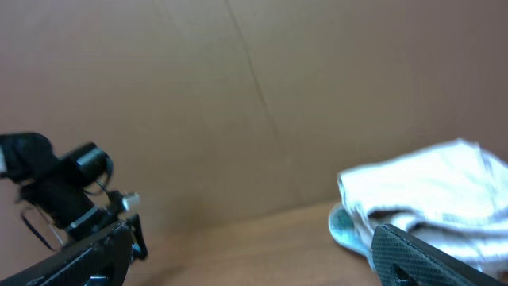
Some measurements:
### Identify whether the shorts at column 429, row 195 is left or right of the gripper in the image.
The shorts at column 429, row 195? right.

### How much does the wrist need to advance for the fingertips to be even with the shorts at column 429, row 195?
Roughly 25.8 centimeters.

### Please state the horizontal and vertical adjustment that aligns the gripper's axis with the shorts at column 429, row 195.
You'd move 27.6 centimeters right and 16.9 centimeters down.

